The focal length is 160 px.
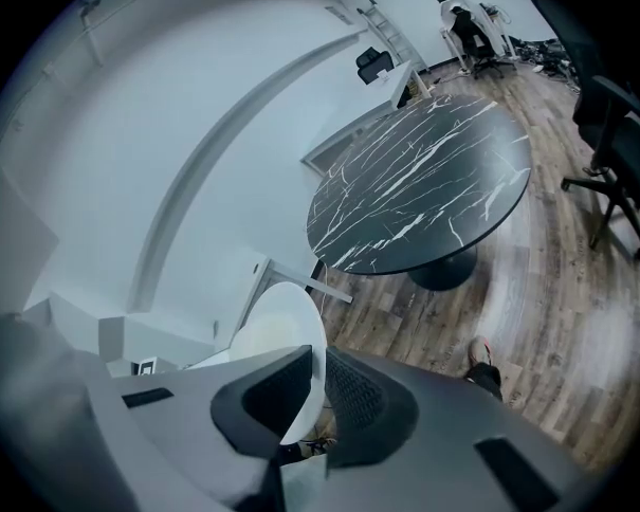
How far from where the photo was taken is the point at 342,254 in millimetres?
429

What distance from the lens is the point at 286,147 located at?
4.312ft

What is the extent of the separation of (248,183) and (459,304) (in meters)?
1.656

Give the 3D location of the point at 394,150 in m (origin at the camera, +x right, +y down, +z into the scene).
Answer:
(0.242, -0.349, 0.449)

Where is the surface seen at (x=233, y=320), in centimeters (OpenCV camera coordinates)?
(-51.9, 37.9, 84.5)

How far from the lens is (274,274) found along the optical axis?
2.896ft

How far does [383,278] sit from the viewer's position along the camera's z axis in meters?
1.110

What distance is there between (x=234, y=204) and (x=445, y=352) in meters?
1.689

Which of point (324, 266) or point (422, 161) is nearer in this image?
point (422, 161)

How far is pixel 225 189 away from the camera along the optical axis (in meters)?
1.101

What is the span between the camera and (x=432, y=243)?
0.254 metres

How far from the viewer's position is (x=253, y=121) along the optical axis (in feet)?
3.641

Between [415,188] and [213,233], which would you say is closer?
[415,188]

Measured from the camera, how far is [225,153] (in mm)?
1050

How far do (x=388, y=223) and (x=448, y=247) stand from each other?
0.147 m

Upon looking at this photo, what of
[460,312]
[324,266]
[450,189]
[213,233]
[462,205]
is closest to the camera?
[462,205]

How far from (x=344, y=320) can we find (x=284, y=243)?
84.6cm

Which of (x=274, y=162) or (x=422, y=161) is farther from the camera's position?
(x=274, y=162)

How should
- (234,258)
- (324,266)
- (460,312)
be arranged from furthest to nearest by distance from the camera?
1. (324,266)
2. (234,258)
3. (460,312)

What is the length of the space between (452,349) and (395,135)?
1002mm

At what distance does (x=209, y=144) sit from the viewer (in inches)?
37.83

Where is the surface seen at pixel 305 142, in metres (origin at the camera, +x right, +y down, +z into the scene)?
(-0.147, -1.131, 1.405)

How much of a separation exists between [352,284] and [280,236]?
75.8 centimetres
